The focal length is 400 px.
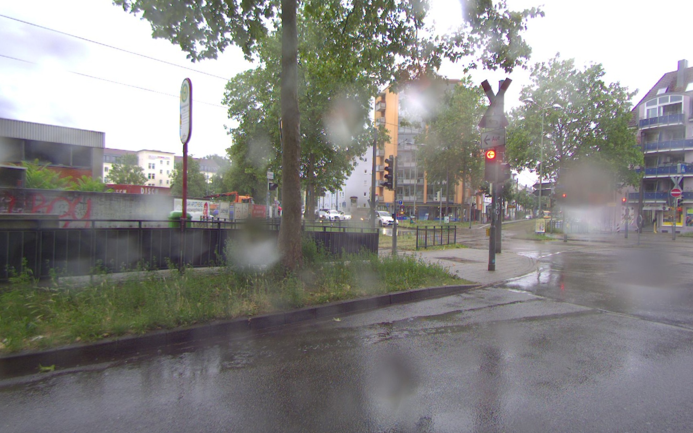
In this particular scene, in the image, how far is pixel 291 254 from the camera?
22.8 feet

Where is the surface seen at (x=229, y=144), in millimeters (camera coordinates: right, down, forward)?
(-8489, -5025, 28474)

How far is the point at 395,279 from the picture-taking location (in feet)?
25.4

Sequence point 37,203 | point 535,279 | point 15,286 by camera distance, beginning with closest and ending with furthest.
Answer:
1. point 15,286
2. point 37,203
3. point 535,279

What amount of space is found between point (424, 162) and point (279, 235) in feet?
170

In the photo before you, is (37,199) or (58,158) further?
(58,158)

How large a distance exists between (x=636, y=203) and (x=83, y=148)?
5036 centimetres

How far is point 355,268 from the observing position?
838 centimetres

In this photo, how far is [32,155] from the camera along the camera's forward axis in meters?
18.7

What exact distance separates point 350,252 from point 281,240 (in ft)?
6.85

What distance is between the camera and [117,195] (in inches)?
663

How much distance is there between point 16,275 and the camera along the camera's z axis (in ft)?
17.3

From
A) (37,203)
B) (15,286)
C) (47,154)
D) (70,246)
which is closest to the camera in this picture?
(15,286)

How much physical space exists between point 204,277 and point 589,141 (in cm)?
3725

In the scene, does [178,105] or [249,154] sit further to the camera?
[249,154]

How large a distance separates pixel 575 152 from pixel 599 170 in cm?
289

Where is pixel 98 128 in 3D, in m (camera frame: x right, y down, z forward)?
(-12.99, -4.42, 20.44)

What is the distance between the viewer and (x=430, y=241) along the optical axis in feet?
57.4

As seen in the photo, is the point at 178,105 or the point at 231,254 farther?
the point at 178,105

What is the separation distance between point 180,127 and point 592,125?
39.3 metres

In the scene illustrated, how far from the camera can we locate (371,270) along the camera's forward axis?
8.00 meters

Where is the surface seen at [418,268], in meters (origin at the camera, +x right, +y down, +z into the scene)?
(1.59, 1.11, 8.77)

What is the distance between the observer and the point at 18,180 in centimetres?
1380
